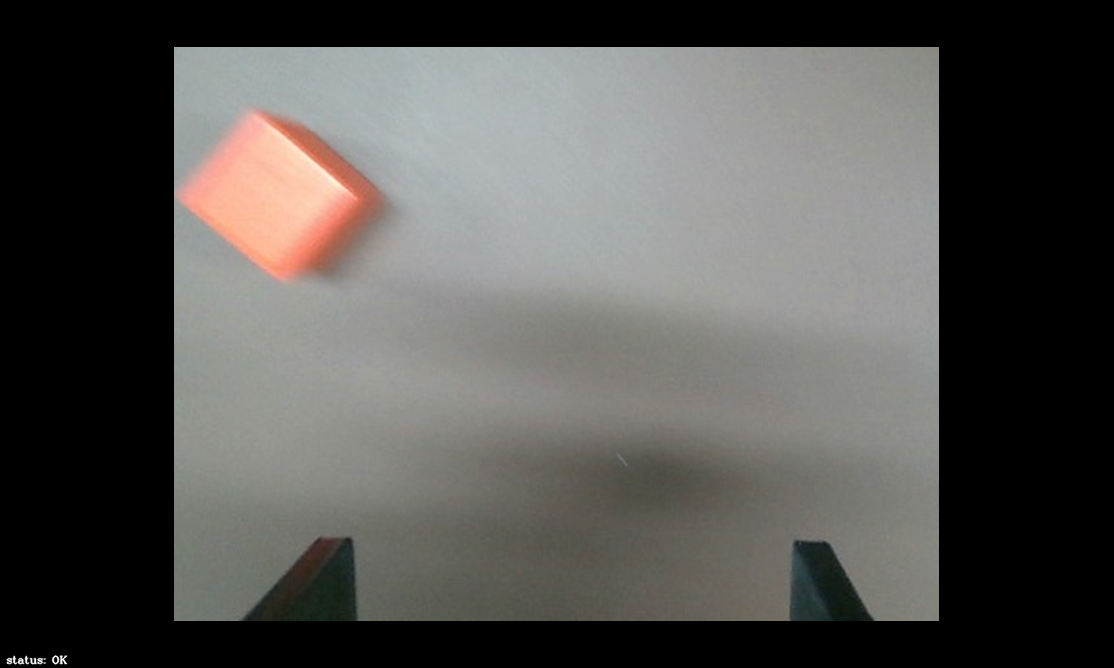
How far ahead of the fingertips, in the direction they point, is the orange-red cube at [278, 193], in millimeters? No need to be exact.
146

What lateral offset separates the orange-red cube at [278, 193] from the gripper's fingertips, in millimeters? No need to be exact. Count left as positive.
+131

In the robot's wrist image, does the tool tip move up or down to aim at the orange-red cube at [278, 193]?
up

